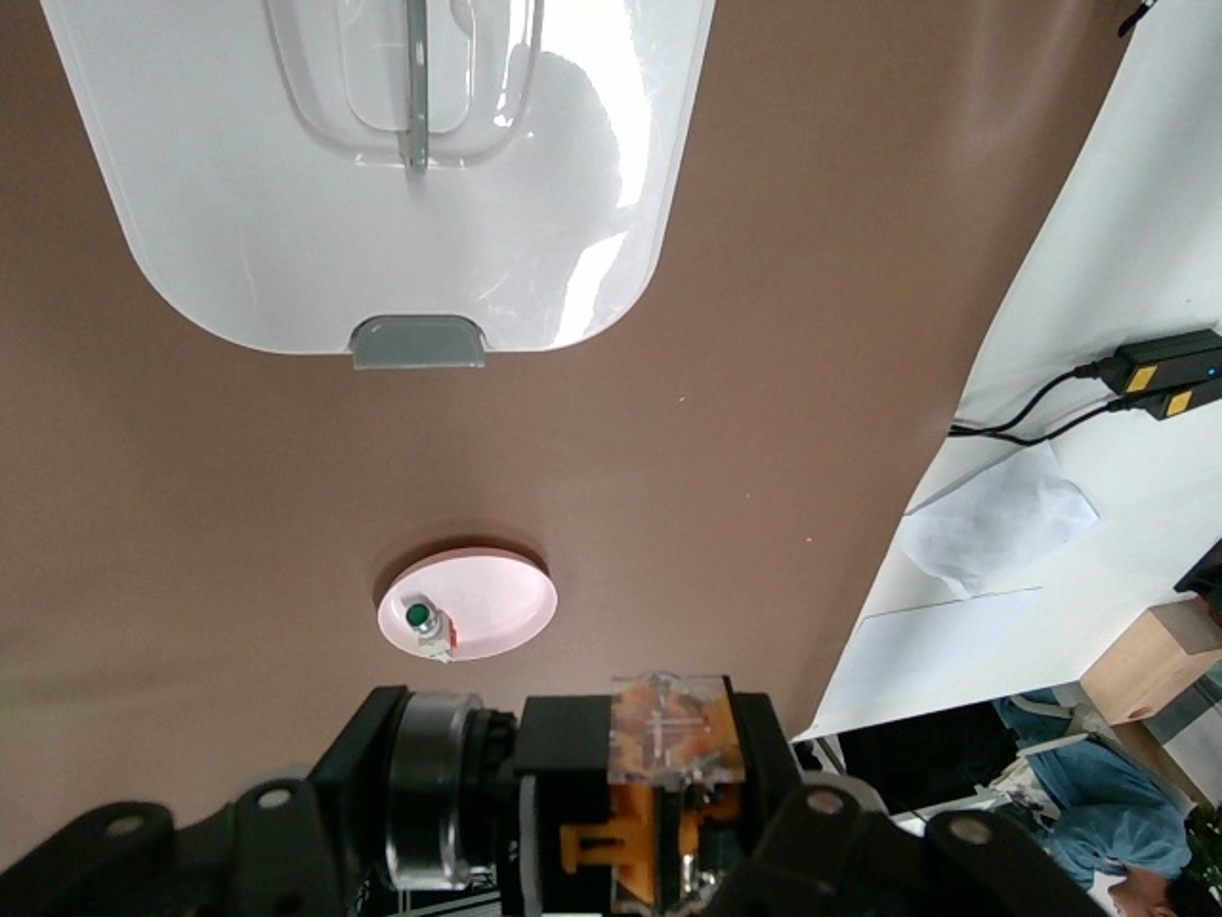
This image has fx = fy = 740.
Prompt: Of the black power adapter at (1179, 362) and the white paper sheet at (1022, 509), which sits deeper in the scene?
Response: My answer is the white paper sheet.

